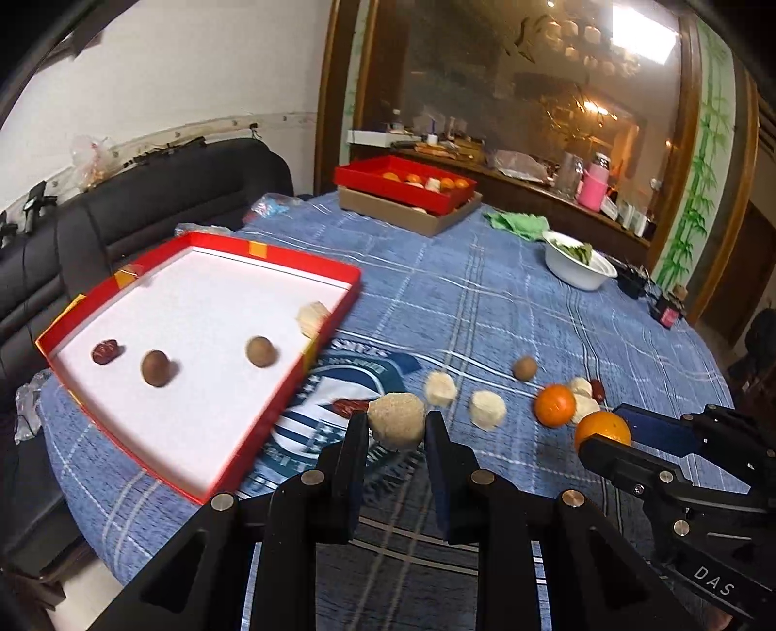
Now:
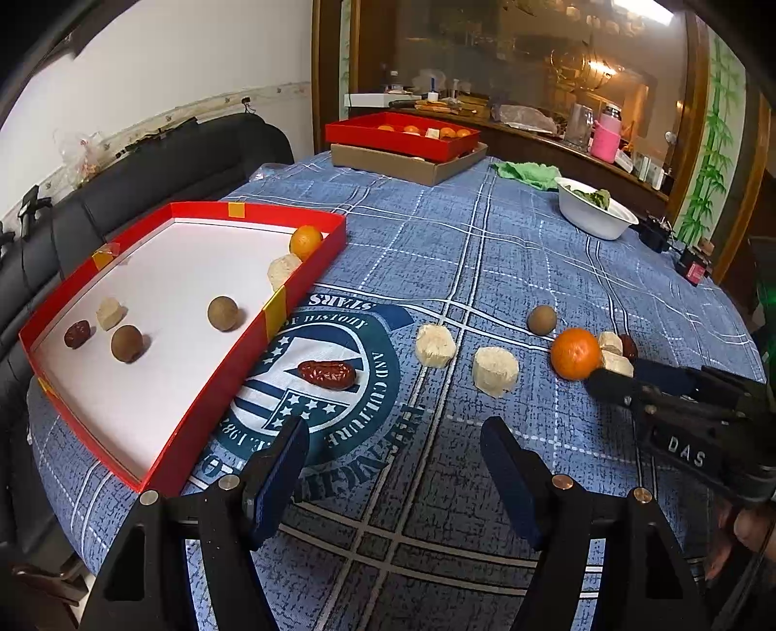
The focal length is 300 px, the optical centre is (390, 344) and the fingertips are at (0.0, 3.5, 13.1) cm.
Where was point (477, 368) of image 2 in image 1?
[473, 408]
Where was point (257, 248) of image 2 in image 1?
[280, 290]
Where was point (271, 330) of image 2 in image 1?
[305, 370]
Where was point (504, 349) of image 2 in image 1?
[494, 393]
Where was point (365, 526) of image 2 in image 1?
[391, 528]
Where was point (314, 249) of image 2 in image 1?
[339, 301]
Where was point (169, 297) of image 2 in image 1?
[199, 328]
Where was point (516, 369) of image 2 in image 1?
[504, 409]
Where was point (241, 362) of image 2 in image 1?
[284, 396]
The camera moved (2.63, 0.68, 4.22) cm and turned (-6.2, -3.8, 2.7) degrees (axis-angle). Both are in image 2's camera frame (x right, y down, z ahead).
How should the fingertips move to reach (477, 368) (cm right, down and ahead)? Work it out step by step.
Match in image 1: (473, 408)
Lens distortion: too large to triangulate
Depth by eye ≈ 16.3 cm
Right of the camera ≈ 4.9 cm
Down from the camera ≈ 1.3 cm
From the fingertips = (right, down, depth) − fingertips = (4.9, 1.3, 16.3) − (0.0, 3.5, 13.1) = (4.9, -2.2, 3.2) cm
Would closing now pinch that exact spot? no
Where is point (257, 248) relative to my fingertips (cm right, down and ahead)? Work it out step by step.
Match in image 1: (280, 290)
Lens distortion: too large to triangulate
Depth by eye ≈ 25.2 cm
Right of the camera ≈ -12.5 cm
Down from the camera ≈ -9.1 cm
From the fingertips = (right, down, depth) − fingertips = (-12.5, -9.1, 25.2) − (0.0, 3.5, 13.1) = (-12.5, -12.6, 12.1) cm
Would closing now pinch that exact spot? no
